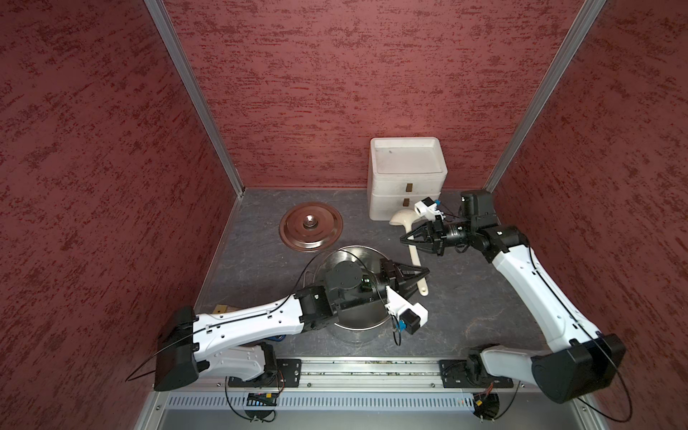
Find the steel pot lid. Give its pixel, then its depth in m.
(307, 227), 1.080 m
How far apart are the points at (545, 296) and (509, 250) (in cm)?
9.6
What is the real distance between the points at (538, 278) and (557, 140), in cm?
63.6
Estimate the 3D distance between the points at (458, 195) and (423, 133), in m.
0.372
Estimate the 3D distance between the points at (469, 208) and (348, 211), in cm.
62.4
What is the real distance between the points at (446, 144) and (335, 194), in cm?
52.7
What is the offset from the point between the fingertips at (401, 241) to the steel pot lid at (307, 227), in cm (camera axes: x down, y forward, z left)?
-1.2, 43.3, 30.8
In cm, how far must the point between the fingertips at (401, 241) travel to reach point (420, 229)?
5.6
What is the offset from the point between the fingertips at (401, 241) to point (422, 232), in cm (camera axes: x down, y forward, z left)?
-2.2, 0.9, -5.5
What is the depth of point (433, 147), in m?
1.043
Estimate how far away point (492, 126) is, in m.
1.020
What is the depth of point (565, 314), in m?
0.424
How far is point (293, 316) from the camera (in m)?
0.484
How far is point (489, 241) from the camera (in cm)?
53.3
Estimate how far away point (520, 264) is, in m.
0.484
